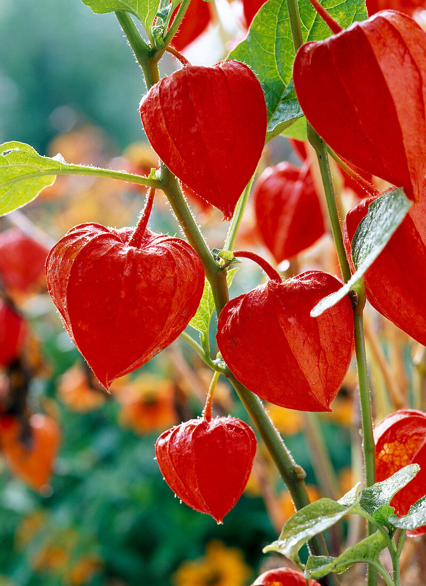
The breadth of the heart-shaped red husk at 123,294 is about 51 millimetres.
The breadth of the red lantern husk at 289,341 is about 45 millimetres.
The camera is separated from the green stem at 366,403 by 304 millimetres.
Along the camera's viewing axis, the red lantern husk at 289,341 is 278 millimetres out.
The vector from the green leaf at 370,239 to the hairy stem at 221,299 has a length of 70 millimetres.
